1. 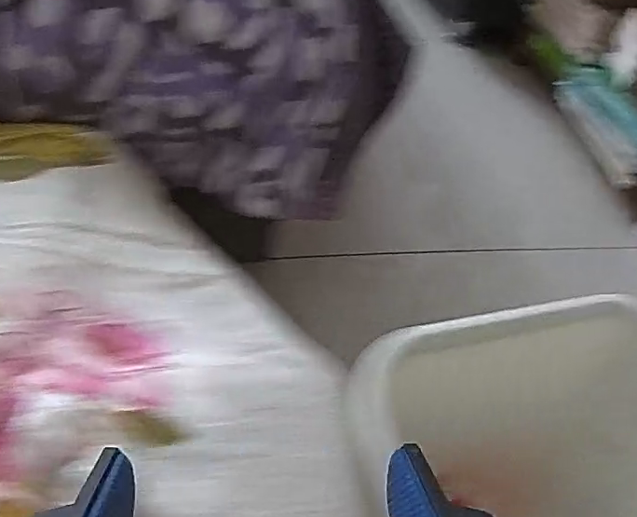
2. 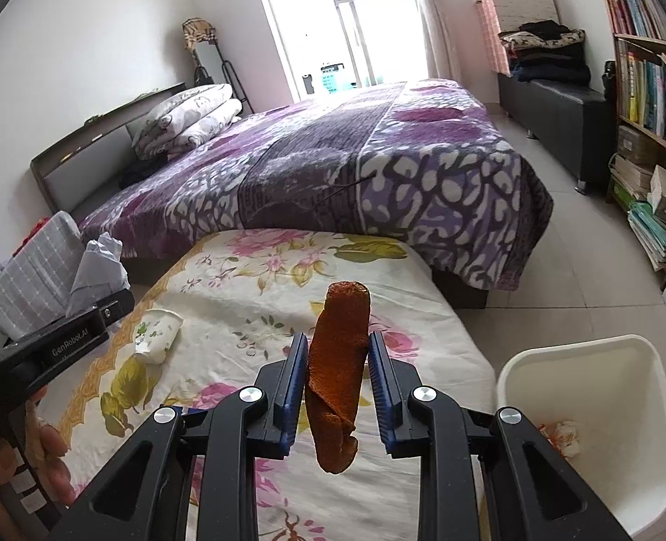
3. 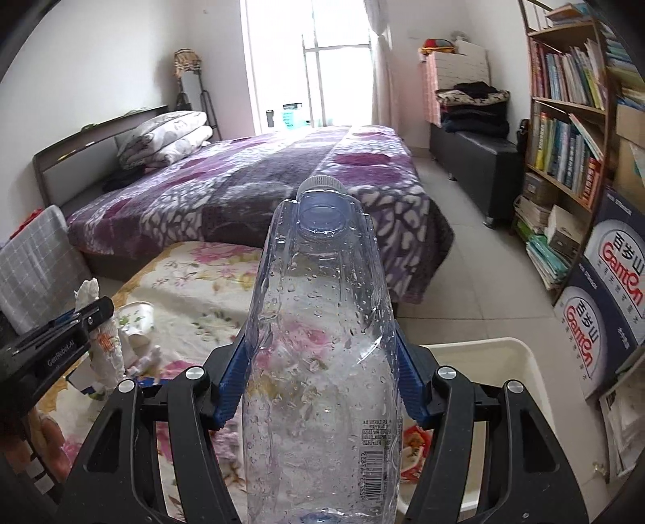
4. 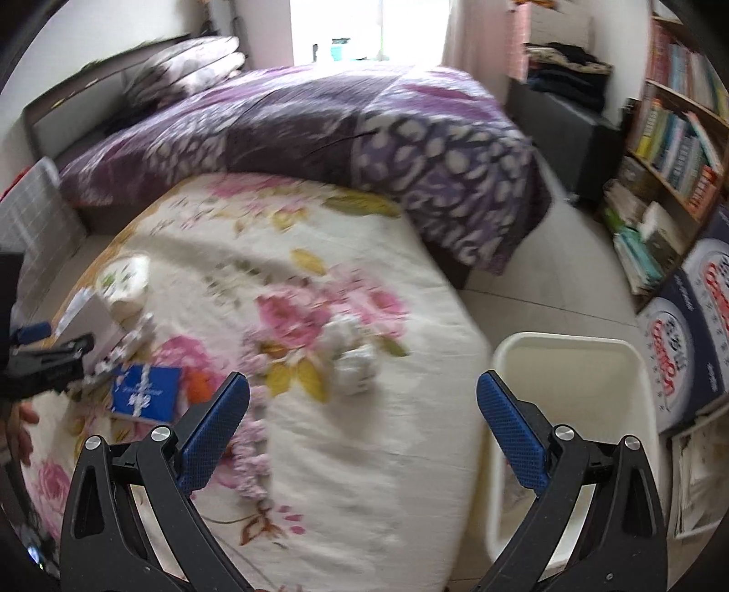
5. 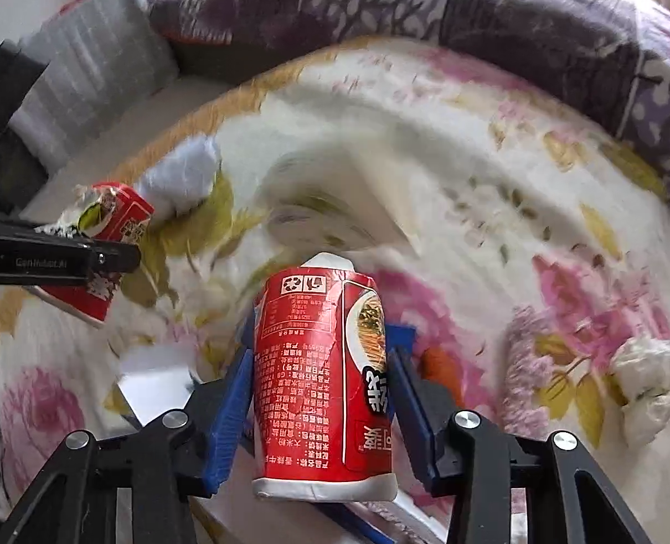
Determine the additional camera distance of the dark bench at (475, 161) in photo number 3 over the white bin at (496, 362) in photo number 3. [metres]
0.752
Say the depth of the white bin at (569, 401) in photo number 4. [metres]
0.284
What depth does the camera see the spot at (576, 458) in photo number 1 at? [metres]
0.394
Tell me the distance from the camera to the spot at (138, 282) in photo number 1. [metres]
0.299
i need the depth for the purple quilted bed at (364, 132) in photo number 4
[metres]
0.386
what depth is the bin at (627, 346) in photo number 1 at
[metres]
0.339
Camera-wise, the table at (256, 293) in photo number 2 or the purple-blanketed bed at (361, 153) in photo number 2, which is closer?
table
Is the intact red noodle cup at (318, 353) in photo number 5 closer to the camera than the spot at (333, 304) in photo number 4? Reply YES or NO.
YES
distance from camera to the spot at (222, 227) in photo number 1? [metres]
0.603
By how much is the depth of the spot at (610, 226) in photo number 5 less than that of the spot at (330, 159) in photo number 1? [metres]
0.290
